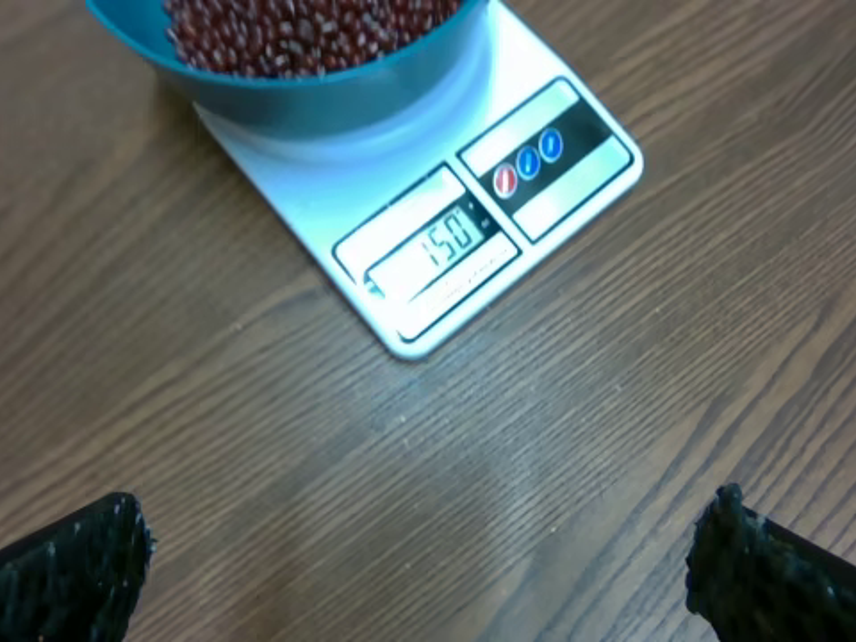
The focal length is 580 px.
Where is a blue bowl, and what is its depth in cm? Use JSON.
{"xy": [298, 107], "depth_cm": 20.2}
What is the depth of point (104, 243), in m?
0.28
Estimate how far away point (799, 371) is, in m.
0.26
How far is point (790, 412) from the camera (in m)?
0.26
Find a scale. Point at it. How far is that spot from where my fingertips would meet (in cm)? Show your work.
Where the fingertips would meet: at (424, 528), depth ~ 9.5 cm
Scale: at (430, 202), depth ~ 26.3 cm
Forward = object depth - fingertip depth = 26.3 - 9.5 = 16.8 cm
Right of the fingertips ~ 0.1 cm
Down from the fingertips ~ -8.9 cm
Total distance = sqrt(forward**2 + right**2 + down**2) = sqrt(16.8**2 + 0.1**2 + (-8.9)**2) = 19.0 cm
